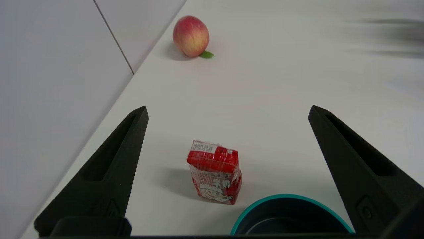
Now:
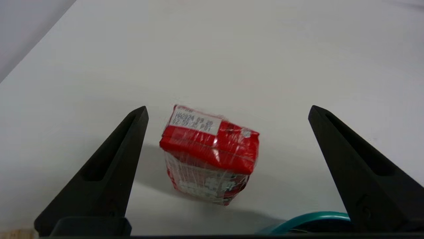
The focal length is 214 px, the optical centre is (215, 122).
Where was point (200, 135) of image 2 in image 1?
[206, 154]
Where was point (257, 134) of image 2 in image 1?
[236, 152]
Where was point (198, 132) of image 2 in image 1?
[205, 153]
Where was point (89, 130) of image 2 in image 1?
[144, 162]
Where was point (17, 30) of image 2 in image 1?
[99, 103]
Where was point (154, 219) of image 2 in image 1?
[187, 215]
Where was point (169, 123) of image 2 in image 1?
[191, 150]
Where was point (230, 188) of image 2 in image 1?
[228, 186]
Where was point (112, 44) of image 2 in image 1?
[154, 105]
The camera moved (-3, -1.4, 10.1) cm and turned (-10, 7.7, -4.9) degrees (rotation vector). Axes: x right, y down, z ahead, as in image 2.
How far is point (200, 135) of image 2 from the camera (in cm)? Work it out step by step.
Same point in image 1: (206, 154)
Lens distortion: small
With the camera's turn undone = (206, 154) rotated by (10, -7.7, 4.9) degrees = (176, 114)
Shift in x = 176 - 200 = -24 px
Pixels from centre = 176 - 215 = -39 px
Depth = (focal length * move right - pixels from centre * move ahead) / shift = (214 * (-3) - (-39) * 10.1) / (-24) = (-642 - (-393.9)) / (-24) = -248.1 / (-24) = 10.3 cm
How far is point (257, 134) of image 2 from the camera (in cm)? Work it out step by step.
Same point in image 1: (236, 152)
Lens distortion: small
With the camera's turn undone = (236, 152) rotated by (10, -7.7, 4.9) degrees = (206, 115)
Shift in x = 206 - 257 = -51 px
Pixels from centre = 206 - 215 = -9 px
Depth = (focal length * move right - pixels from centre * move ahead) / shift = (214 * (-3) - (-9) * 10.1) / (-51) = (-642 - (-90.9)) / (-51) = -551.1 / (-51) = 10.8 cm
